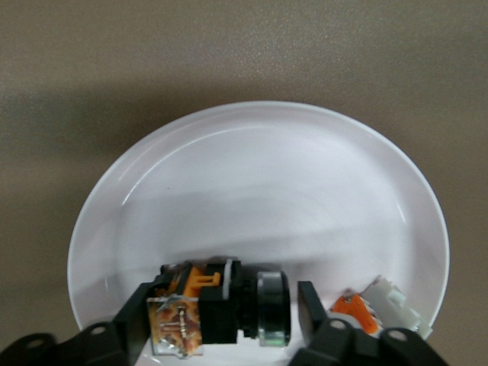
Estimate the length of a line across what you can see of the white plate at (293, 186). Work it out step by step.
True size ≈ 16.2 cm
Edges: (80, 215), (441, 211)
Size in pixels = √((441 - 80)² + (215 - 211)²) = 361 px
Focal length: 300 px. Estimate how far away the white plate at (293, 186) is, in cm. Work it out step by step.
Distance = focal length · true size / size in pixels = 300 · 16.2 / 361 = 13.5 cm
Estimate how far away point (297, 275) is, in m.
0.163
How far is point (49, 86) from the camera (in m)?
0.128
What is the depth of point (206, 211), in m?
0.147
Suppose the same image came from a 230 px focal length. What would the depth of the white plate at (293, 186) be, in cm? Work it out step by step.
Distance = focal length · true size / size in pixels = 230 · 16.2 / 361 = 10.3 cm
